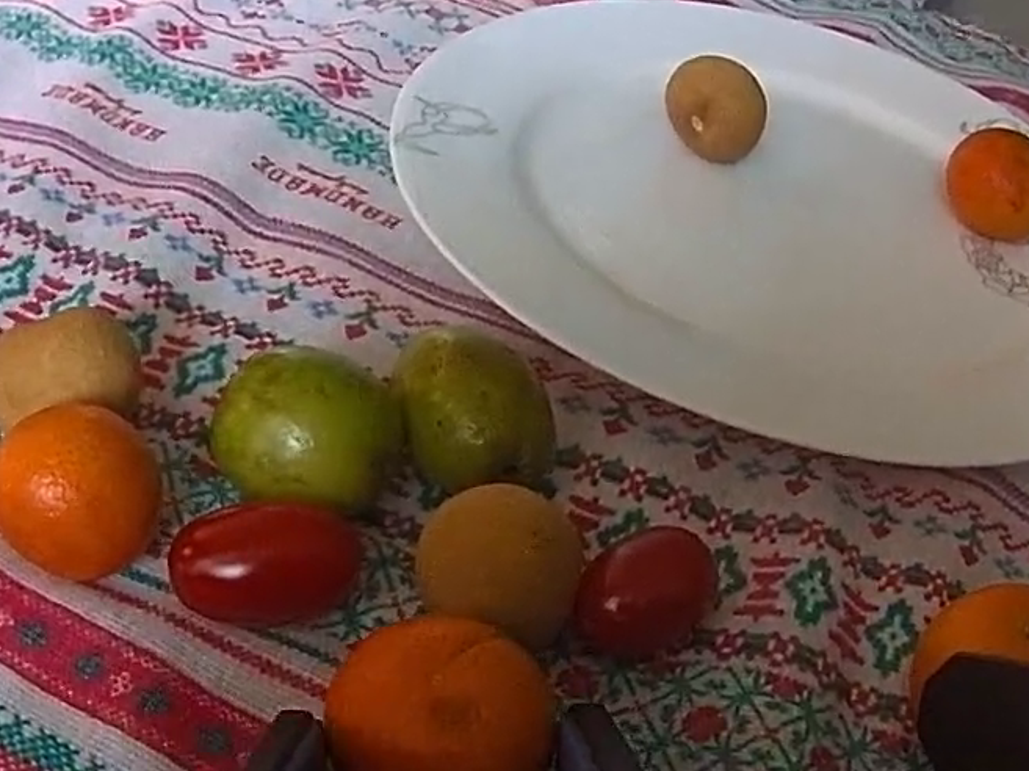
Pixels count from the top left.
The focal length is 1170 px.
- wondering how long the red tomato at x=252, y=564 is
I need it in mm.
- Approximately 30 millimeters.
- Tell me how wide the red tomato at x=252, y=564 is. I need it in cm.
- Approximately 2 centimeters.
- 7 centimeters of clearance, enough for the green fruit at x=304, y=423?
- Yes.
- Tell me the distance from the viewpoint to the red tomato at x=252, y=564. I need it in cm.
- Approximately 18 centimeters.
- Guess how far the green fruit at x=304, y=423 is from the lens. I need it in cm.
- Approximately 19 centimeters.
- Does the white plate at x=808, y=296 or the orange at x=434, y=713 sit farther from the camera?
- The white plate.
